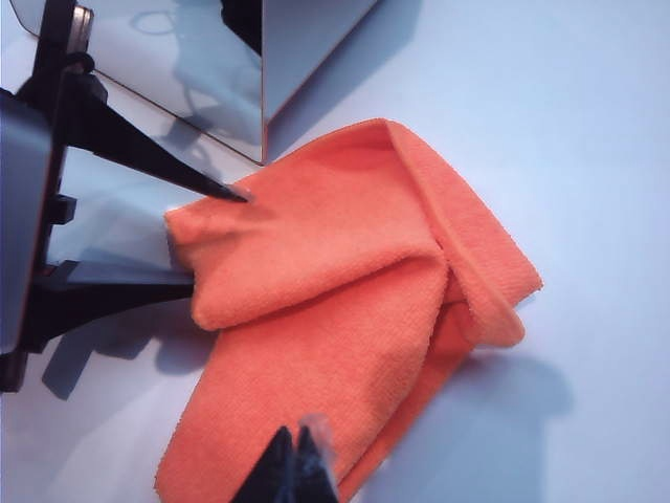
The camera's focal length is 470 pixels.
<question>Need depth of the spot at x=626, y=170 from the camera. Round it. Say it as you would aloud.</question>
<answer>Eleven inches.</answer>
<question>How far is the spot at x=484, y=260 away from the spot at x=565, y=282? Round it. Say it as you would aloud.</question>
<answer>Three inches.</answer>
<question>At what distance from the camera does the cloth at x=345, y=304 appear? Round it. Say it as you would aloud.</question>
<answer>Nine inches.</answer>
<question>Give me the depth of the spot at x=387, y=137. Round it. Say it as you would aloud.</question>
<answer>Nine inches.</answer>
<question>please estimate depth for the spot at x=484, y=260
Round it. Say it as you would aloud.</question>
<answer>Eight inches.</answer>
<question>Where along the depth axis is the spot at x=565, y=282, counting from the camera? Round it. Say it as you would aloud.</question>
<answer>Ten inches.</answer>
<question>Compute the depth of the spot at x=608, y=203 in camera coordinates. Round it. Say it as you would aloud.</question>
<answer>Eleven inches.</answer>
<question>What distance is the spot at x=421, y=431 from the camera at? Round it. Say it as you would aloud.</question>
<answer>Nine inches.</answer>
